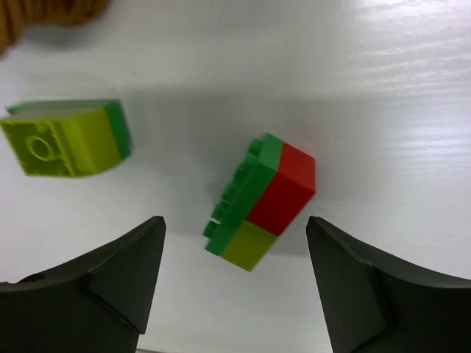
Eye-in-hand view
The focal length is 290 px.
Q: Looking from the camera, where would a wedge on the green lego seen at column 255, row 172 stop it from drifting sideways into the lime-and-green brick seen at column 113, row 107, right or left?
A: Left.
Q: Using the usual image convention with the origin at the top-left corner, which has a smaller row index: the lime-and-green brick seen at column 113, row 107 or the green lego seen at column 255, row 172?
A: The lime-and-green brick.
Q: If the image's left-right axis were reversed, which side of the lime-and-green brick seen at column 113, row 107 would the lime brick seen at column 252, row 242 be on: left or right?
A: Left.
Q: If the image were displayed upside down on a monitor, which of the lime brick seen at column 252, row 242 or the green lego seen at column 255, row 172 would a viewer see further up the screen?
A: The lime brick.
